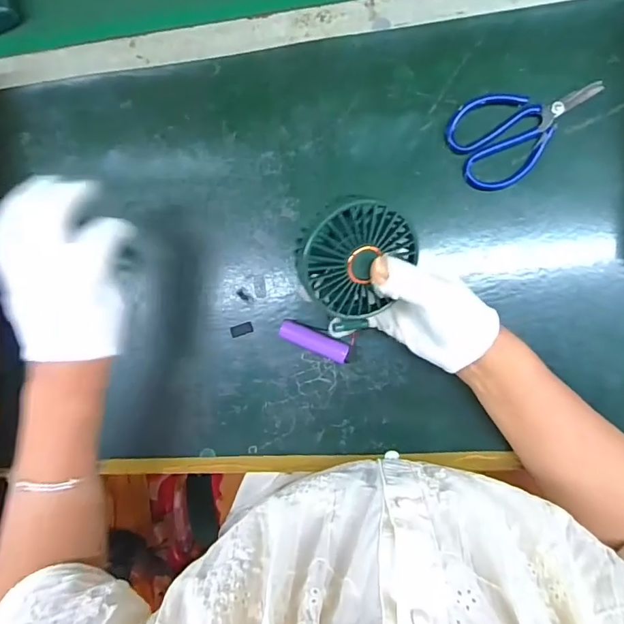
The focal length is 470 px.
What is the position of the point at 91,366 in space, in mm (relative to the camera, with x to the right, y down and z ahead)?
(-178, 44, 379)

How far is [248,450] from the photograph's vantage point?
0.46 metres

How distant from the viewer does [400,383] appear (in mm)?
436

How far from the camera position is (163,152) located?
1.530 feet

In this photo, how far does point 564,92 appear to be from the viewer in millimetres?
401

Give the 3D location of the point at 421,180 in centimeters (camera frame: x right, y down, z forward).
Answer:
(9.9, -11.9, 42.5)

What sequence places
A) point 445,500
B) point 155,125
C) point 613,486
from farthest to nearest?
point 155,125 → point 613,486 → point 445,500

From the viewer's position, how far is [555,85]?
1.326 ft

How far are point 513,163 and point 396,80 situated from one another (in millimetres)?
128

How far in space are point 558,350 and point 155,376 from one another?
0.38 meters

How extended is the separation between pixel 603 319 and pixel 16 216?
0.48m

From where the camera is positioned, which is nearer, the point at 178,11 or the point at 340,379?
the point at 340,379

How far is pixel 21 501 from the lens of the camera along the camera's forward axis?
36.6cm

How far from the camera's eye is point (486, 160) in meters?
0.41

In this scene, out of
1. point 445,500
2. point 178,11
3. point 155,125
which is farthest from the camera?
point 178,11

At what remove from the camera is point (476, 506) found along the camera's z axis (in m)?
0.32

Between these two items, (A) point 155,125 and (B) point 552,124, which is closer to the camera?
(B) point 552,124

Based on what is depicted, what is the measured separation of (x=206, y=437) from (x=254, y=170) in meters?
0.27

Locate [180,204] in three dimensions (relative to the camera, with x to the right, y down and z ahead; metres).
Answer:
(-0.130, -0.106, 0.465)

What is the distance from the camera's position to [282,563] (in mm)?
271

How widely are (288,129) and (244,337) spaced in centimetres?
20.4

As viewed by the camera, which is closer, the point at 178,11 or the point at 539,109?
the point at 539,109

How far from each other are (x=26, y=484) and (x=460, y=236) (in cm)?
41.7
